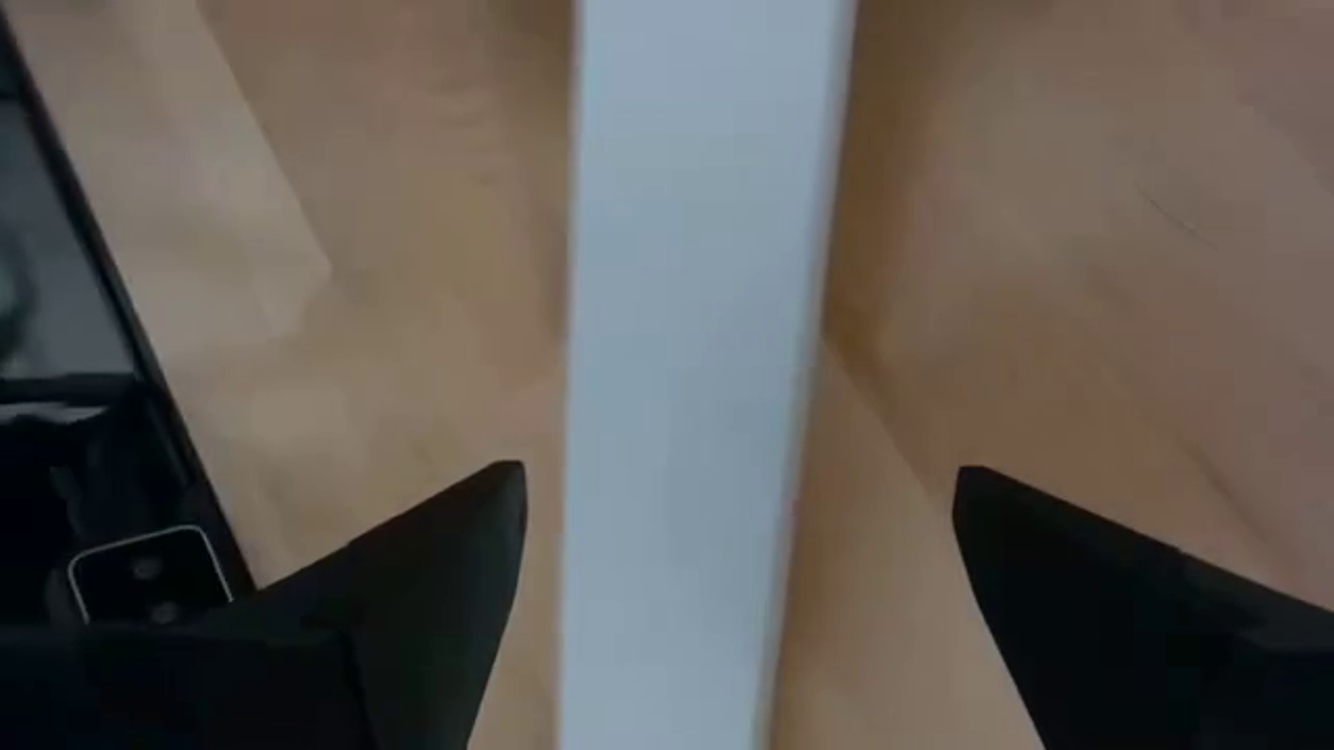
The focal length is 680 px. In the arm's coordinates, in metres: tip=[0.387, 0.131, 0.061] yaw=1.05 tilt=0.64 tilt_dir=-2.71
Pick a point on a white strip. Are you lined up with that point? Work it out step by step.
White strip: at (711, 73)
Going straight down, the gripper lands at: (843, 454)
Offset right in the picture ≈ -0.009 m
Offset up in the picture ≈ 0.073 m
Picture right, in the arm's axes = (cos(yaw), sin(yaw)) = (cos(1.05), sin(1.05)) = (0.498, 0.867)
Picture up, in the arm's axes = (-sin(yaw), cos(yaw)) = (-0.867, 0.498)
Move = offset right × picture right + offset up × picture up = -0.009 × (0.498, 0.867) + 0.073 × (-0.867, 0.498) = (-0.068, 0.029) m
New position = tip + move = (0.387, 0.131) + (-0.068, 0.029) = (0.319, 0.160) m
Distance to move = √((-0.068)² + 0.029²) = 0.074 m
Lined up (within 0.02 m)? 0.074 ≥ 0.02, so no
